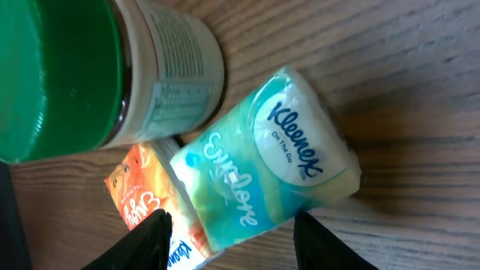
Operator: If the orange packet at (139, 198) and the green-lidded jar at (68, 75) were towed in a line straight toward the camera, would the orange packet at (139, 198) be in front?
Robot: no
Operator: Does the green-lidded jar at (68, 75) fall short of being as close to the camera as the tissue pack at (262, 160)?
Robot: no
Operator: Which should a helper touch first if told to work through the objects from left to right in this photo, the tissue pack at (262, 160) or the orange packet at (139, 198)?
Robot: the orange packet
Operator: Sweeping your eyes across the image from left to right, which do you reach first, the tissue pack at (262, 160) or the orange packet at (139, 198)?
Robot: the orange packet
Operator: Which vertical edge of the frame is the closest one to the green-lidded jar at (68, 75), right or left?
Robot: left
